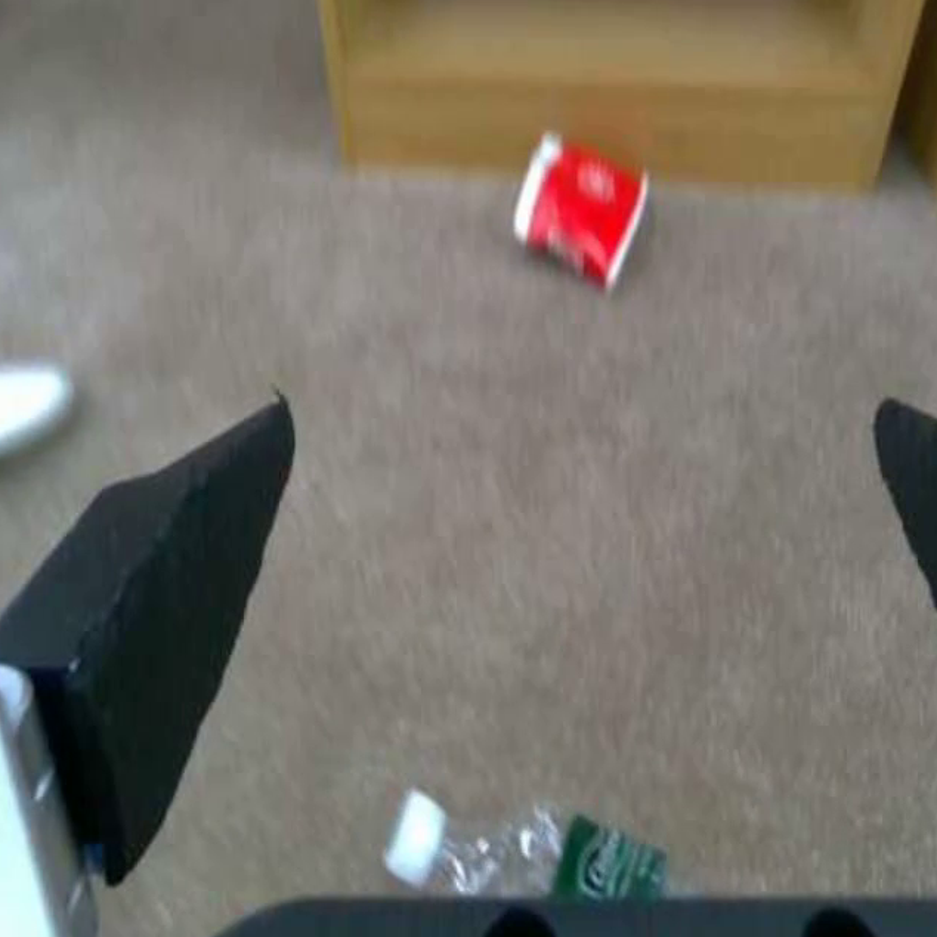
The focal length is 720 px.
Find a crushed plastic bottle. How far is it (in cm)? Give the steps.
Pixel: (544, 853)
Edge pixels: (391, 838), (665, 869)
Span in the image = √((665 − 391)² + (869 − 838)²) = 276 px
Actual span ≈ 14.3 cm
Distance from the camera = focal length × actual span / span in the image = 720 × 14.3 / 276 = 37.3 cm
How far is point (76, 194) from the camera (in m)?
0.781
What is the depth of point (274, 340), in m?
0.642
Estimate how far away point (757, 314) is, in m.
0.659
